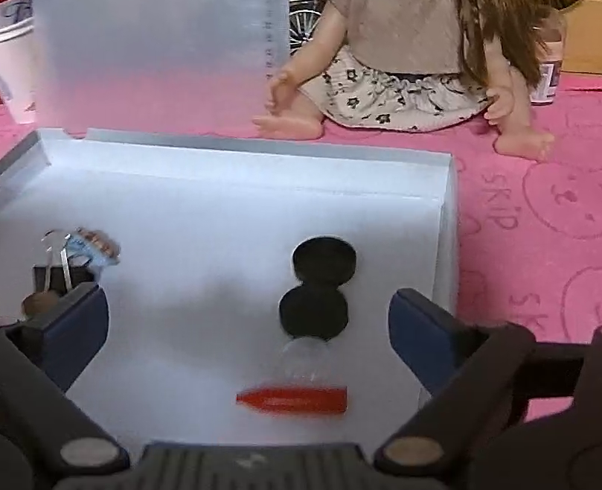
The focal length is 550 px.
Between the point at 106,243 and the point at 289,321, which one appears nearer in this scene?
the point at 289,321

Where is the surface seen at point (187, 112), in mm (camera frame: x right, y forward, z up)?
(-90, 428, 106)

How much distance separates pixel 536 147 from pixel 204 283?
0.233 metres

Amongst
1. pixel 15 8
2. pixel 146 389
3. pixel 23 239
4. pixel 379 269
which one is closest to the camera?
pixel 146 389

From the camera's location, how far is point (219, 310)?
278 mm

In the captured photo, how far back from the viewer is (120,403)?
0.239m

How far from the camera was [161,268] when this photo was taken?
30.4 centimetres

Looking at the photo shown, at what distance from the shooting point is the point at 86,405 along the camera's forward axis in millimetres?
237

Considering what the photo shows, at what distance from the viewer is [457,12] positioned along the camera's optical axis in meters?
0.354

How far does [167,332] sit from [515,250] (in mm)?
193

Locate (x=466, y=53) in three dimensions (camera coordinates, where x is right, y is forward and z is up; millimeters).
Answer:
(121, 367, 133)

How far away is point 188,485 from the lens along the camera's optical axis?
0.055 m

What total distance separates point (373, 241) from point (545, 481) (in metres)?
0.255

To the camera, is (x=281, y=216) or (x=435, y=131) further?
(x=435, y=131)

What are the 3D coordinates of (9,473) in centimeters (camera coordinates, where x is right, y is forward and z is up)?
(-3.1, 5.1, -2.7)

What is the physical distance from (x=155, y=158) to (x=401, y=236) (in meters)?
0.174

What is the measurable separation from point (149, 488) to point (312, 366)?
0.197m

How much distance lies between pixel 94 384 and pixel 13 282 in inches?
3.85

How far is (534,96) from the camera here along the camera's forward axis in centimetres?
40.8

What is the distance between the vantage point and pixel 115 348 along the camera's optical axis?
0.860 ft

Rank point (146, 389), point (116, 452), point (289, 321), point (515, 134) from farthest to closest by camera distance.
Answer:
point (515, 134) → point (289, 321) → point (146, 389) → point (116, 452)

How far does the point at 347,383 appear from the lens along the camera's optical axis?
241mm
